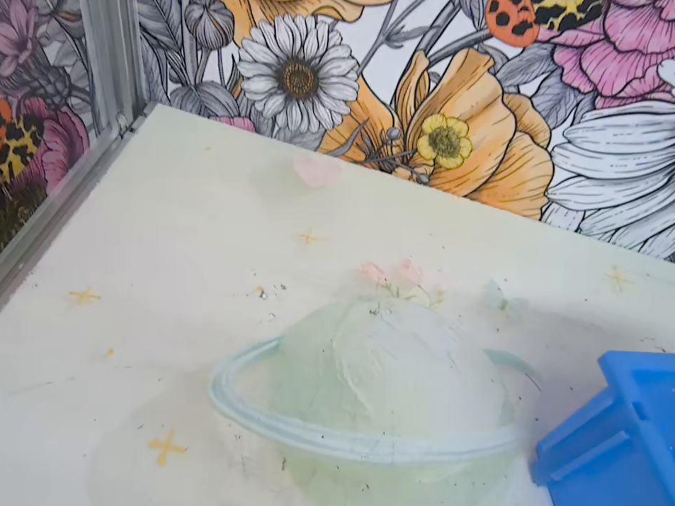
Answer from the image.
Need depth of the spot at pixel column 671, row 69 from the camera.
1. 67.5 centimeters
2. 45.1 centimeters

2

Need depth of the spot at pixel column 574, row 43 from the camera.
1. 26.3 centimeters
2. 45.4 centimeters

2

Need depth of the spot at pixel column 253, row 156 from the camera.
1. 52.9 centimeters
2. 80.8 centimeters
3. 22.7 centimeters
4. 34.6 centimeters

1

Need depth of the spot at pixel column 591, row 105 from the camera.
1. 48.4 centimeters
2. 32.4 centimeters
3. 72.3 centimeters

1

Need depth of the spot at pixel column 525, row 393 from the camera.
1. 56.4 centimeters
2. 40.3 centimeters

2

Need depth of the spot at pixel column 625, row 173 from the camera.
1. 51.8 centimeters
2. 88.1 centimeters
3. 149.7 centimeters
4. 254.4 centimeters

1

